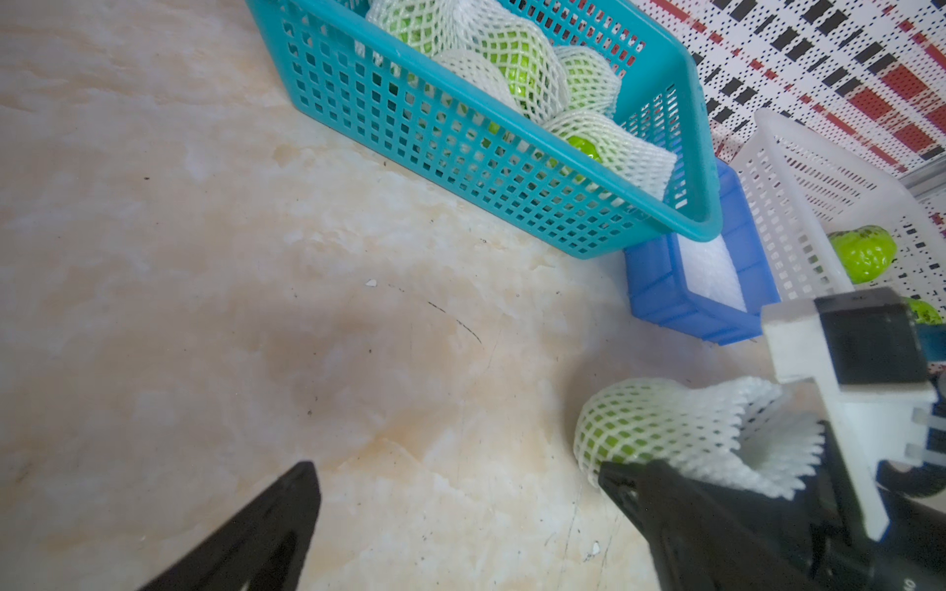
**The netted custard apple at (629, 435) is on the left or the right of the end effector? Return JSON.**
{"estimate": "right"}

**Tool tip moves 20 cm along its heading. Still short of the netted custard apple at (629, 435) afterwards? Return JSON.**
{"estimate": false}

